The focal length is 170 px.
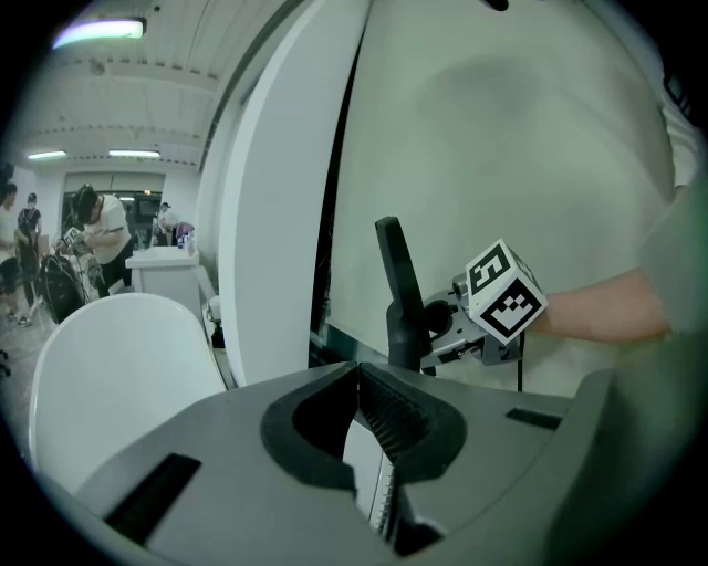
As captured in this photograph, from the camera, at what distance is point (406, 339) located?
0.571 ft

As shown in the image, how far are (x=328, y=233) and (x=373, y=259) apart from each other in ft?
0.544

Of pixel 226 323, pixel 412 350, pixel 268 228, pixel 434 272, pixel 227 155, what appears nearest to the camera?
pixel 412 350

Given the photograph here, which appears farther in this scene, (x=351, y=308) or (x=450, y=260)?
(x=351, y=308)

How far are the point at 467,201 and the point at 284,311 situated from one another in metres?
0.439

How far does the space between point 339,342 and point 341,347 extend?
27mm

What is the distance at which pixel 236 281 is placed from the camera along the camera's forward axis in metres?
0.297

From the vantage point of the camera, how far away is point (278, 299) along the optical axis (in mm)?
376

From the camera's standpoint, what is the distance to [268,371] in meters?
0.389

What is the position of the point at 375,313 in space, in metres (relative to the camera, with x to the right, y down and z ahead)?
(0.045, 0.069, 0.360)

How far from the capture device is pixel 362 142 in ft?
1.071

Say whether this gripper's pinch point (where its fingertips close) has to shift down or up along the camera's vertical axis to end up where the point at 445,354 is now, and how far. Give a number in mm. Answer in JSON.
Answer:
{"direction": "down", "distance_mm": 34}

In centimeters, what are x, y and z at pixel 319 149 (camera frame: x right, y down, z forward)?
(-8.9, -33.2, 34.9)

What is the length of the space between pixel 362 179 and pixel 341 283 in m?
0.255

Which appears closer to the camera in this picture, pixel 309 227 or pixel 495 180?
pixel 495 180

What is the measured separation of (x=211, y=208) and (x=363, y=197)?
1.937 metres

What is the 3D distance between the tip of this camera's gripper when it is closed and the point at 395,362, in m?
0.079

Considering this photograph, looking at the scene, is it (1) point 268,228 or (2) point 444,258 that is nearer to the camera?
(2) point 444,258

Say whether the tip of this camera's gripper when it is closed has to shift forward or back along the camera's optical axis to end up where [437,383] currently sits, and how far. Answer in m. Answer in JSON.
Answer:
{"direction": "back", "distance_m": 0.039}

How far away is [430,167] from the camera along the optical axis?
24.1 centimetres

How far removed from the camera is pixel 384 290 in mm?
337

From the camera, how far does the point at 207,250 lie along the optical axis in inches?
54.85

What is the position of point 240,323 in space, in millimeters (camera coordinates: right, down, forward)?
(-250, 91, 319)

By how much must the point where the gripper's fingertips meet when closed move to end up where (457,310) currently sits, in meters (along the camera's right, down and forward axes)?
(0.133, -0.015, 0.098)

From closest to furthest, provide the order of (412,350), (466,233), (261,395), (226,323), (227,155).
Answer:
1. (261,395)
2. (412,350)
3. (466,233)
4. (226,323)
5. (227,155)

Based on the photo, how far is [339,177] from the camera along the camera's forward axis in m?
0.388

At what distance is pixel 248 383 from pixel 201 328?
385 millimetres
